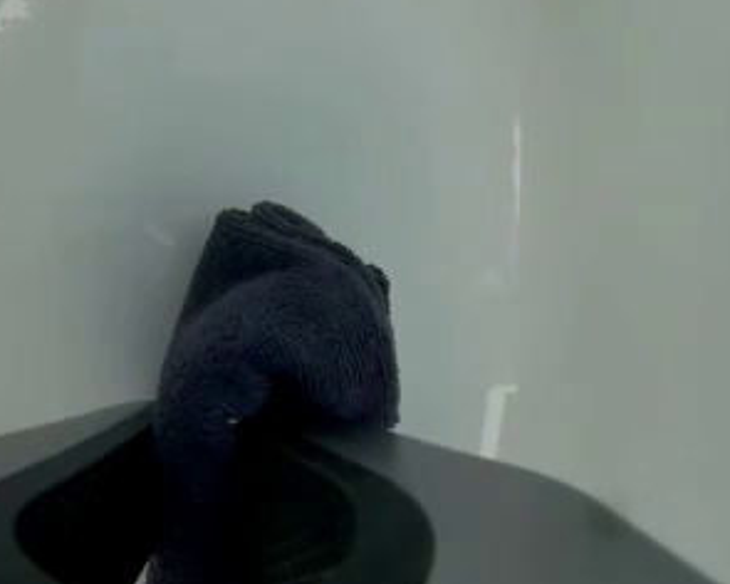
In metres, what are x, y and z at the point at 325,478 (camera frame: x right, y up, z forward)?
(-0.006, -0.037, 0.075)

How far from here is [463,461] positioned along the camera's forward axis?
8.2cm

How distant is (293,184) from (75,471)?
0.115m

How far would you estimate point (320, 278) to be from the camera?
97mm

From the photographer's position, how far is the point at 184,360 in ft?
0.277

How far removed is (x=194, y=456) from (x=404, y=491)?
50 mm

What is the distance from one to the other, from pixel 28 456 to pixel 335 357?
72 mm

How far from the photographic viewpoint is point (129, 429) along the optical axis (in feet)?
0.249

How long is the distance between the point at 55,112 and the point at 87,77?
0.71 inches

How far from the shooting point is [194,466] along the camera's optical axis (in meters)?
0.085

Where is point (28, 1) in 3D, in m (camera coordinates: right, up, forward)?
(-0.114, 0.108, 0.072)

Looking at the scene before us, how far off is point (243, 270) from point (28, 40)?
121mm

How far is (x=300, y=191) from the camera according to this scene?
13.8 cm

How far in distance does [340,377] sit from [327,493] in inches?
1.20

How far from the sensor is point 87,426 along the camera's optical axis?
7.1 centimetres

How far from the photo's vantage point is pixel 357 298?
0.328ft

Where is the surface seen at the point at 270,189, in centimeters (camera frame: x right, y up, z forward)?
(-3.3, 3.8, 13.2)

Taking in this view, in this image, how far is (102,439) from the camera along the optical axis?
68 millimetres
